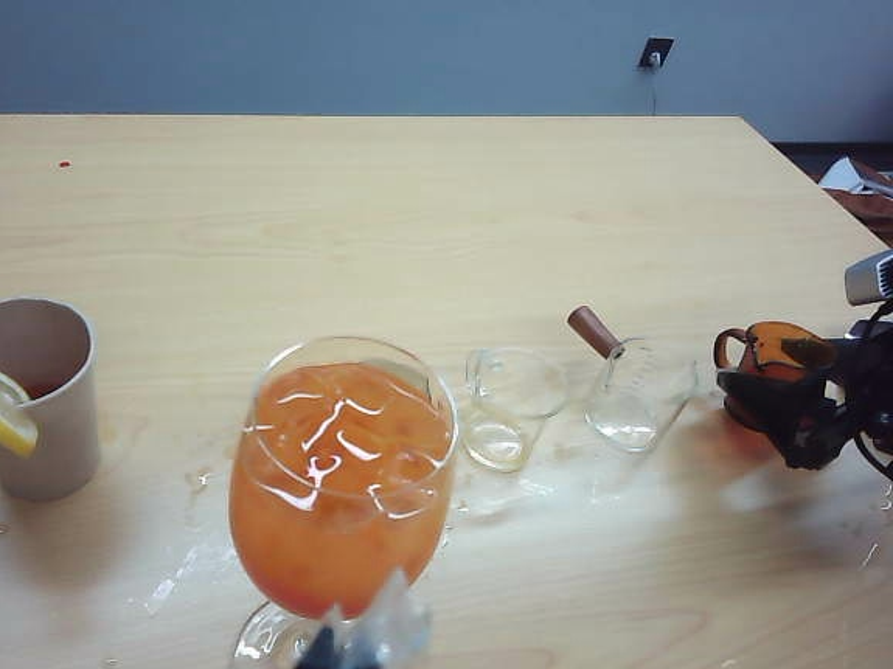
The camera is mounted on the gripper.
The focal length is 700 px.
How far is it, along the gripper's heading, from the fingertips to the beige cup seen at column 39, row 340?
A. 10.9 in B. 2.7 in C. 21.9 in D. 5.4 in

A.

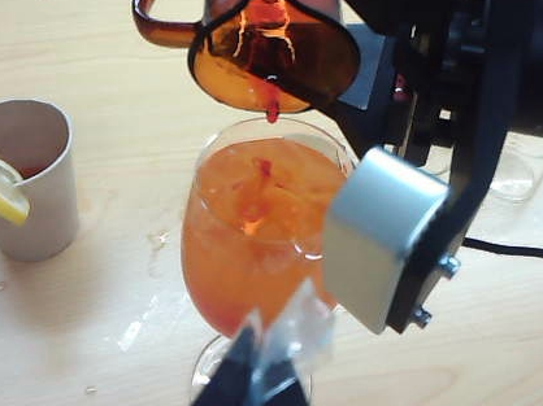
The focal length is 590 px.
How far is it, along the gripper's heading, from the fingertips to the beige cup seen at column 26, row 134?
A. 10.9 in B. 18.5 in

A.

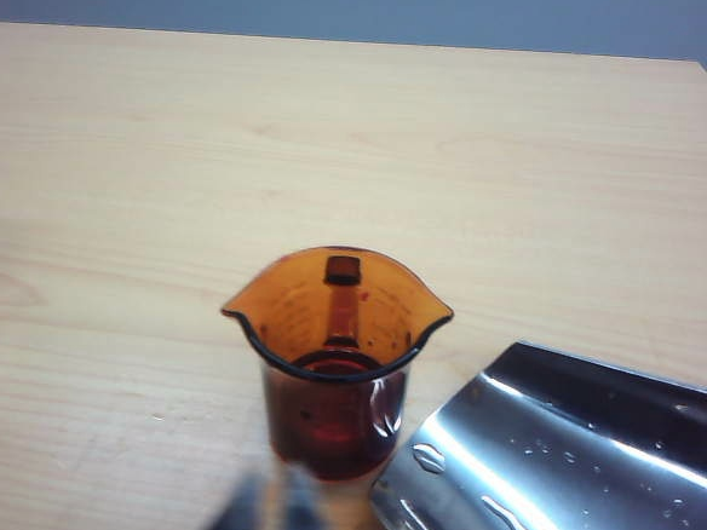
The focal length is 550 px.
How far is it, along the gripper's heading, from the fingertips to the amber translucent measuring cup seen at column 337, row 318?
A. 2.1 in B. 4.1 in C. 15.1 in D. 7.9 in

B.

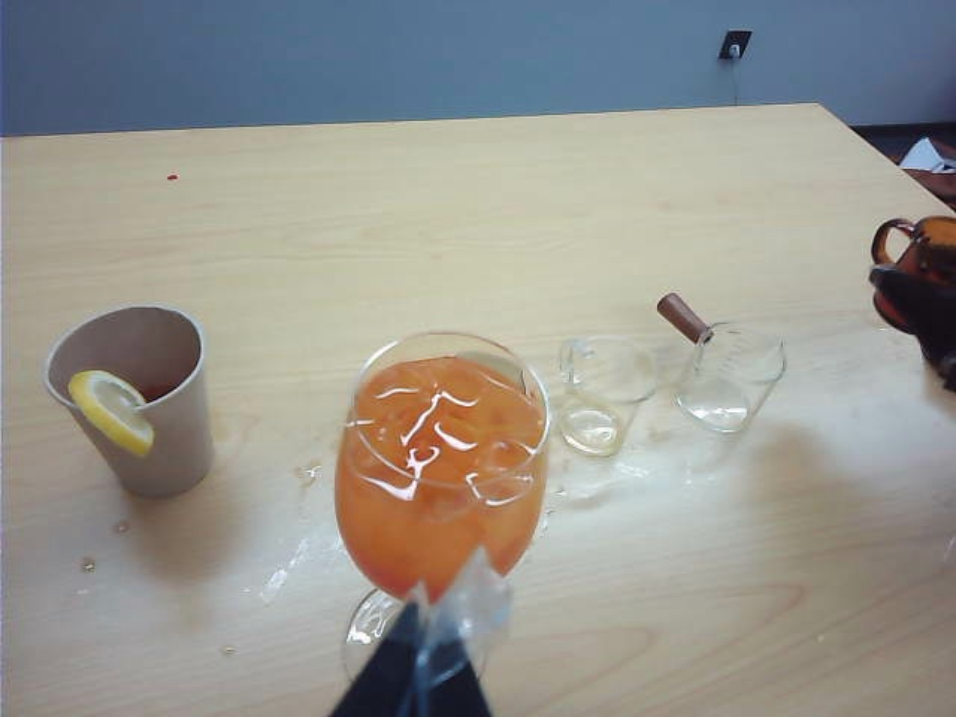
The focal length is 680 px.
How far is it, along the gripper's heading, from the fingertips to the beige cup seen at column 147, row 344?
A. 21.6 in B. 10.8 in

B.

